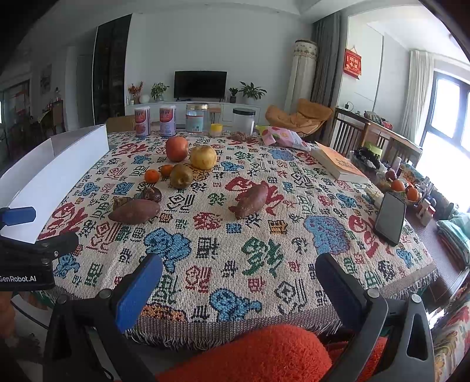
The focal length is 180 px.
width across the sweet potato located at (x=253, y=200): 0.036 meters
